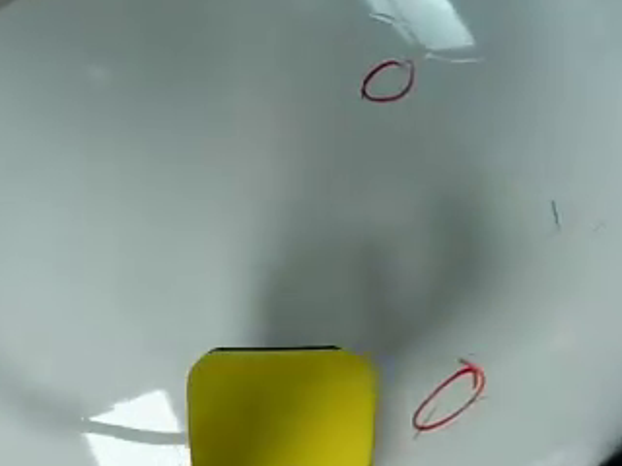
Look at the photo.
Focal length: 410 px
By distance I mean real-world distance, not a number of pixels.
Straight-line distance, the spot at column 160, row 134 to the spot at column 387, row 16? Approximately 5.1 inches.
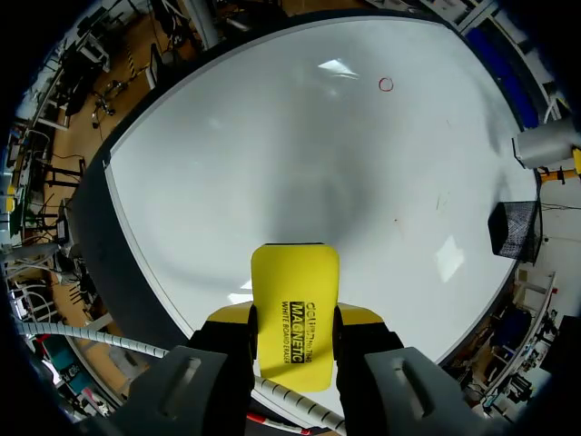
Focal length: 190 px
Straight-line distance, the eraser at column 294, row 308 to the spot at column 351, row 256? Approximately 4.3 inches.
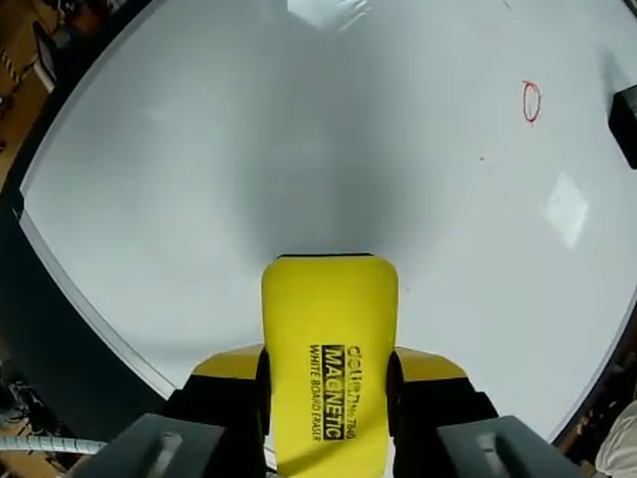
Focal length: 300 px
Straight-line distance, the eraser at column 328, row 364 to the spot at column 476, row 95? Approximately 8.0 inches.
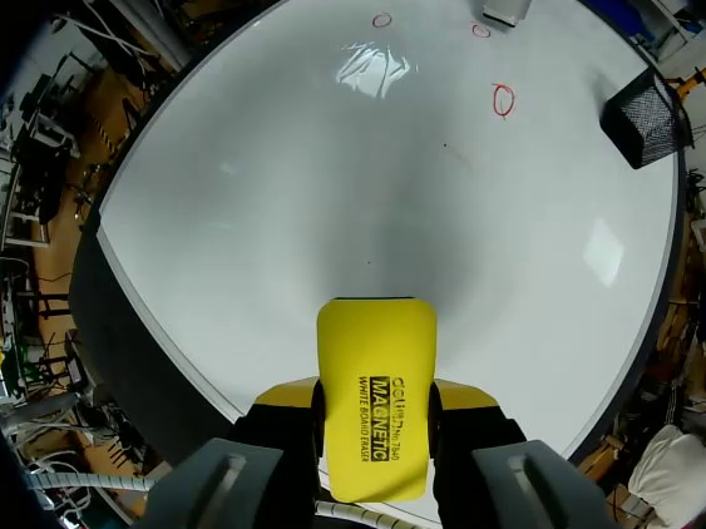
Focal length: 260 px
Straight-line distance, the eraser at column 375, row 394 to the spot at column 336, row 189? Approximately 5.4 inches.
